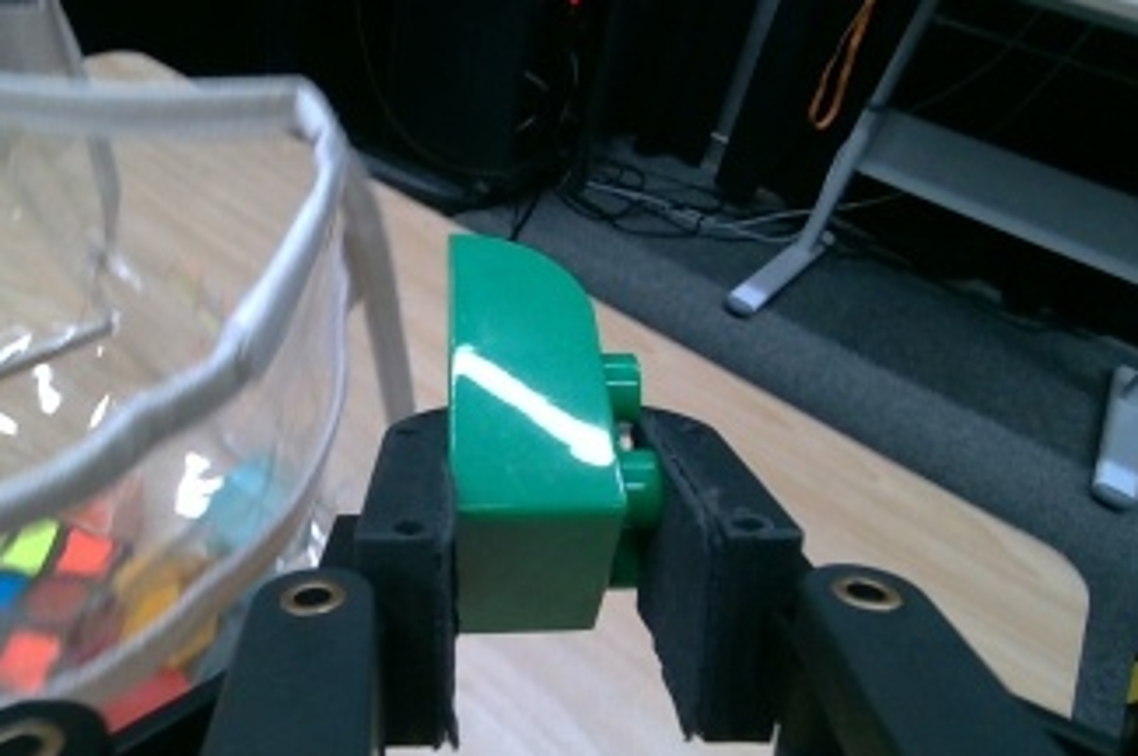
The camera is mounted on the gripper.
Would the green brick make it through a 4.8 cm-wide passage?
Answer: Yes
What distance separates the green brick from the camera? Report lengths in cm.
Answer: 9 cm
